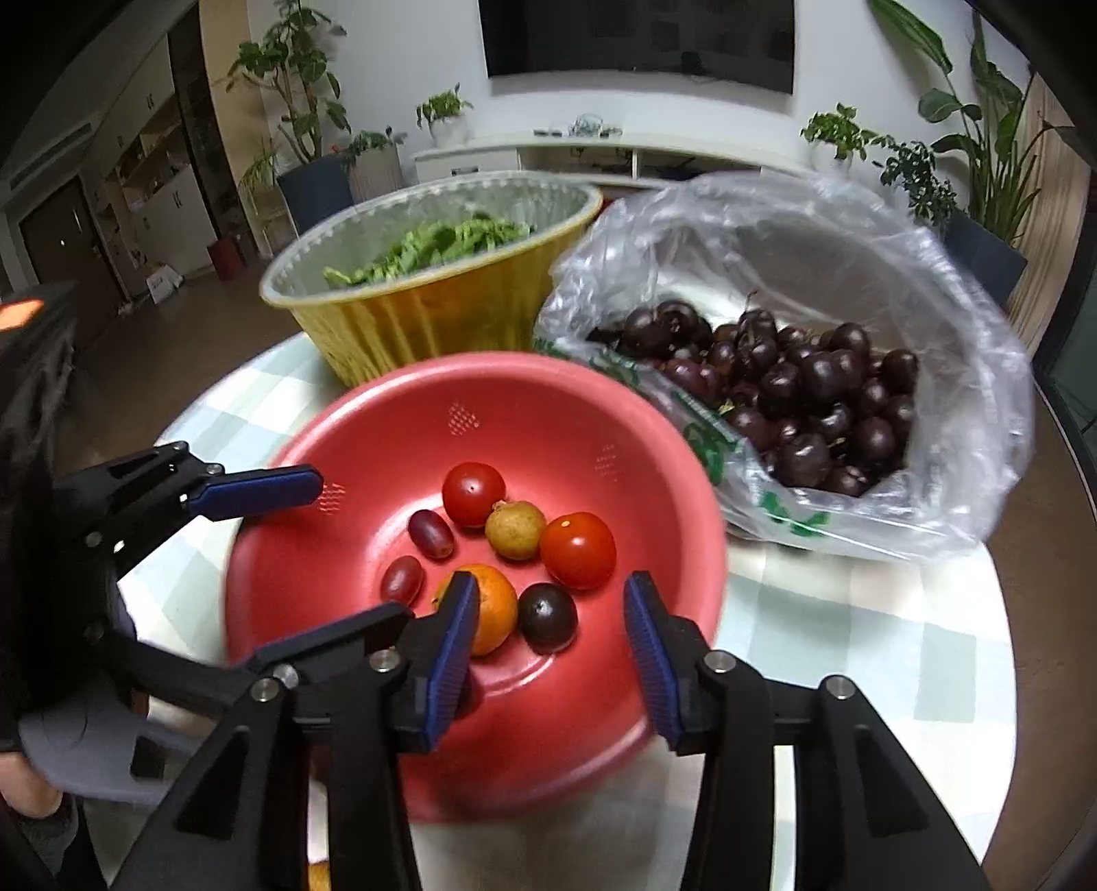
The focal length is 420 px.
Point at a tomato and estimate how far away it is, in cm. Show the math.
Location: (576, 543)
Edge pixels: (569, 514), (587, 588)
Apparent size = √((587 - 569)² + (588 - 514)²) = 76 px
True size ≈ 3.1 cm
Distance from the camera = focal length · true size / apparent size = 420 · 3.1 / 76 = 17.1 cm
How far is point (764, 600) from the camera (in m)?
0.170
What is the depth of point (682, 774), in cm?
12.8
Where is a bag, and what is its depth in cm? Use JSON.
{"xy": [816, 251], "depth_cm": 17.3}
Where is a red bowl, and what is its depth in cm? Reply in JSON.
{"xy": [569, 441], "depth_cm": 19.2}
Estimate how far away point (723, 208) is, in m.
0.183
